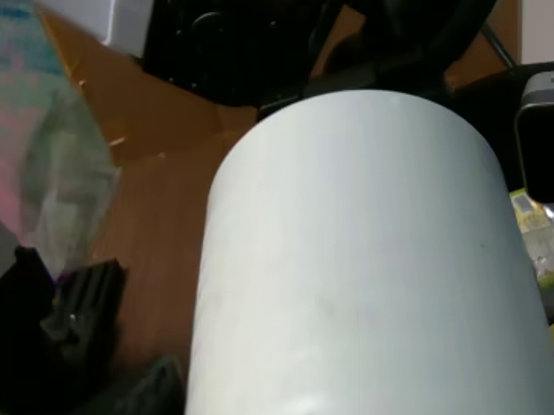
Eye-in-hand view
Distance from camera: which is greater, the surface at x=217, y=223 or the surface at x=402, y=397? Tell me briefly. The more distant is the surface at x=217, y=223.
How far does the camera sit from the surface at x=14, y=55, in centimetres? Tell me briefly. I'd say 131.5 centimetres.
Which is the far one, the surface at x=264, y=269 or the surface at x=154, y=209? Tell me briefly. Probably the surface at x=154, y=209.
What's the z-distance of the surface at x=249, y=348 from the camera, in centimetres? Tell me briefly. The camera is 7.6 centimetres from the surface at x=249, y=348.
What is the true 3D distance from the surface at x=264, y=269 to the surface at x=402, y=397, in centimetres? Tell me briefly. I'd say 3.0 centimetres.
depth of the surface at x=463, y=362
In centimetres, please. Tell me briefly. I'd estimate 6.7 centimetres.
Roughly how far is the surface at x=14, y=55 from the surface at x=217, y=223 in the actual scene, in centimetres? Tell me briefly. About 141.4 centimetres.
